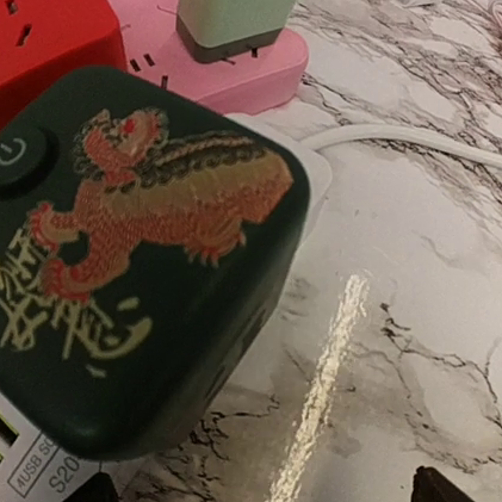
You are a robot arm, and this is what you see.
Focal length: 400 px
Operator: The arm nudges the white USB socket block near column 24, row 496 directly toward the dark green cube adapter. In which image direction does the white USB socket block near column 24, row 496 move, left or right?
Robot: right
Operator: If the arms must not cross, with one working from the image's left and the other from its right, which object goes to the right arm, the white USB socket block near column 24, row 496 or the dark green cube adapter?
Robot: the dark green cube adapter
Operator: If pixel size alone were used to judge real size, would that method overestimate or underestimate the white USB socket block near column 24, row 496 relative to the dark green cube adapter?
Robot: underestimate
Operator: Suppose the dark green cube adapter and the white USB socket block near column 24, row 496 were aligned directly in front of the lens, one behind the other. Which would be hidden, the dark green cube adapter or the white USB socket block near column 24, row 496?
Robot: the white USB socket block
